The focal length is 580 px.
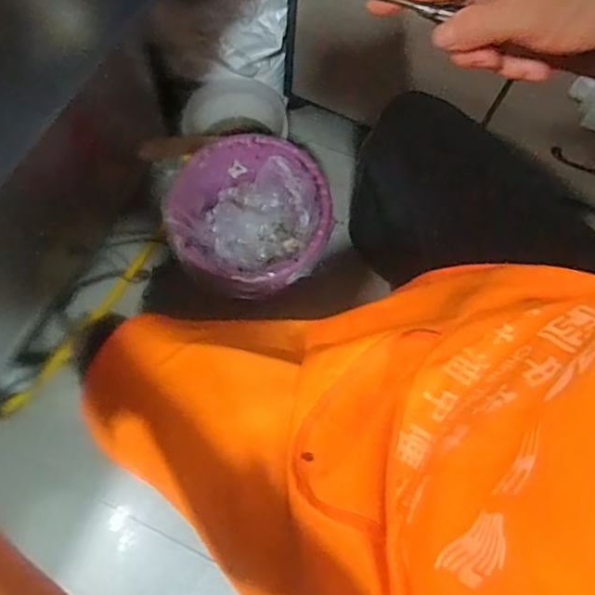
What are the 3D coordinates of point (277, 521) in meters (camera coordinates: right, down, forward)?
(-0.019, 0.171, 0.504)

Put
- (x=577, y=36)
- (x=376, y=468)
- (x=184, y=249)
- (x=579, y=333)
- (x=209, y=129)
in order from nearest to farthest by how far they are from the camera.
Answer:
1. (x=577, y=36)
2. (x=579, y=333)
3. (x=376, y=468)
4. (x=184, y=249)
5. (x=209, y=129)

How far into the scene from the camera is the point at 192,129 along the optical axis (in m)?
1.161

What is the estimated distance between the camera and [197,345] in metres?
0.568

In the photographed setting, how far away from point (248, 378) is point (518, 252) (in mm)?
776

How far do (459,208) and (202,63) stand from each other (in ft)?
1.935

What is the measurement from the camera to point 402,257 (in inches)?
46.64

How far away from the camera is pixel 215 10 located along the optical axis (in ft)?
3.232

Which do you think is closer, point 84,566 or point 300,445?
point 300,445

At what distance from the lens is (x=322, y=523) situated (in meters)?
0.487

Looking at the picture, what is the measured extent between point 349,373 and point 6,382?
0.745 m

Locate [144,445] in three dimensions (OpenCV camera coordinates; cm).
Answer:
(-13.8, 12.4, 53.8)

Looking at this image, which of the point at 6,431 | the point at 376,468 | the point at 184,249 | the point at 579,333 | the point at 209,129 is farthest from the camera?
the point at 209,129

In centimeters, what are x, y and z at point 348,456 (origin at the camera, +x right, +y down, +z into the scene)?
(3.9, 12.3, 51.4)

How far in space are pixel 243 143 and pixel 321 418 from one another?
1.909ft

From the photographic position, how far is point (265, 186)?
101.2cm

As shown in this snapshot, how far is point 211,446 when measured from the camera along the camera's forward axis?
52.1 centimetres

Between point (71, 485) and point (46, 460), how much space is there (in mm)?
59

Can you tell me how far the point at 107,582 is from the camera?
1.038 meters

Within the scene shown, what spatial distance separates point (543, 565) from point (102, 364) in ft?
1.337

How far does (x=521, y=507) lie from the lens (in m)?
0.291

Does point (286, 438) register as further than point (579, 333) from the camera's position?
Yes

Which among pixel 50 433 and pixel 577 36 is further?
pixel 50 433
